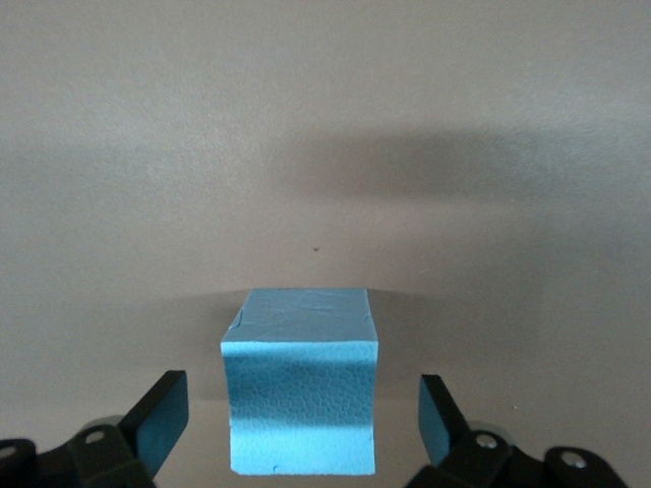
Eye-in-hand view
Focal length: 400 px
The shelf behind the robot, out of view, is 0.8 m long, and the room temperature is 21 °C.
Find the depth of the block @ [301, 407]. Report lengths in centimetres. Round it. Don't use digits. fifteen centimetres
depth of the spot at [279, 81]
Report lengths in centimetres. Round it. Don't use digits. eighteen centimetres
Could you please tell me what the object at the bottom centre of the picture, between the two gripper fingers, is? A blue block.
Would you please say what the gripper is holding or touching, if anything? The gripper isn't holding or touching anything, as its fingers are open with a gap on each side.
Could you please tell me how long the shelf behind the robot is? The shelf behind the robot is 0.8 m long.
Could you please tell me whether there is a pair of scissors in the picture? No, there isn't.
